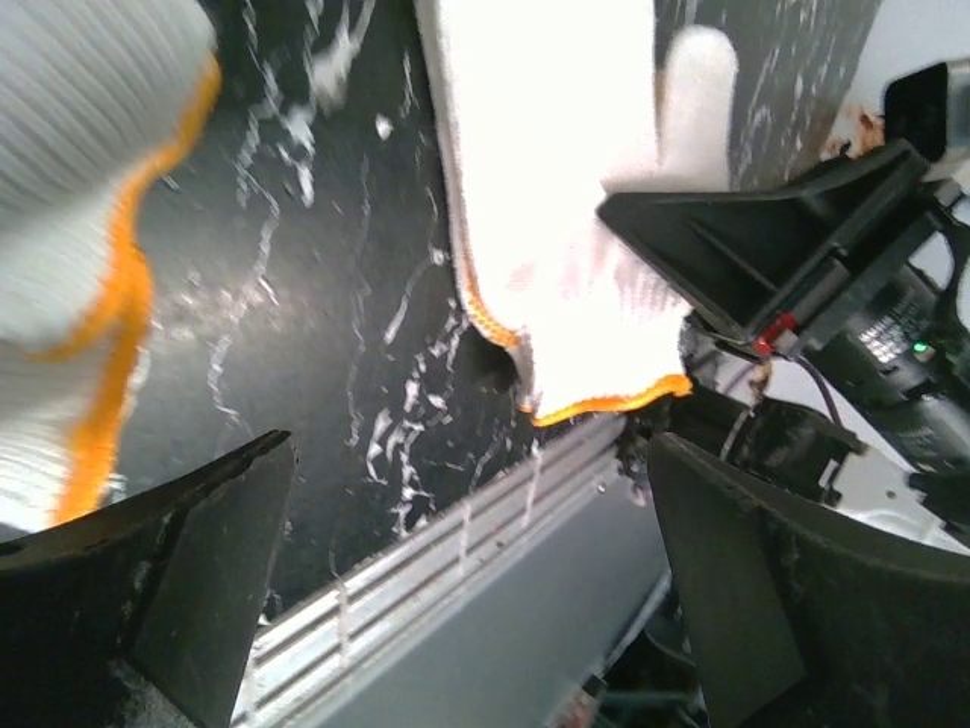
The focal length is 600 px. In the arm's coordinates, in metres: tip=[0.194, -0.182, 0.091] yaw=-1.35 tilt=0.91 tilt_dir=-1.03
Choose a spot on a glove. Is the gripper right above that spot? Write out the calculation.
Glove: pixel (543, 94)
Spot straight below the gripper: (281, 335)
Error right in the picture ≈ 0.115 m
Error up in the picture ≈ 0.056 m
Picture right, in the arm's axes = (cos(yaw), sin(yaw)) = (cos(-1.35), sin(-1.35)) = (0.219, -0.976)
Picture up, in the arm's axes = (-sin(yaw), cos(yaw)) = (0.976, 0.219)
Move = error right × picture right + error up × picture up = 0.115 × (0.219, -0.976) + 0.056 × (0.976, 0.219) = (0.080, -0.100) m
Goal = tip + move = (0.194, -0.182) + (0.080, -0.100) = (0.274, -0.282) m
Distance to move = √(0.080² + (-0.100)²) = 0.128 m
Lined up (within 0.02 m)? 0.128 ≥ 0.02, so no
